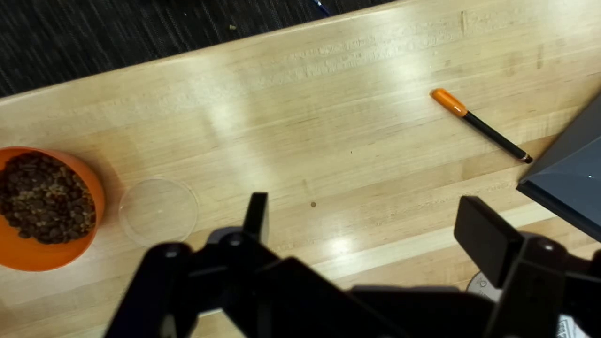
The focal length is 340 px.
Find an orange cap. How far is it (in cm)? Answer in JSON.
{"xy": [450, 103], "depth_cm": 36.7}
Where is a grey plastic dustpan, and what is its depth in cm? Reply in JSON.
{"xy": [574, 175], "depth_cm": 40.6}
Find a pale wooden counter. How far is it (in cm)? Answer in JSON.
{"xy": [323, 132], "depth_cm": 36.8}
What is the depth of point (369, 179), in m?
0.387
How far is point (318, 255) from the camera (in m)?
0.400
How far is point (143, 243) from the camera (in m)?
0.372
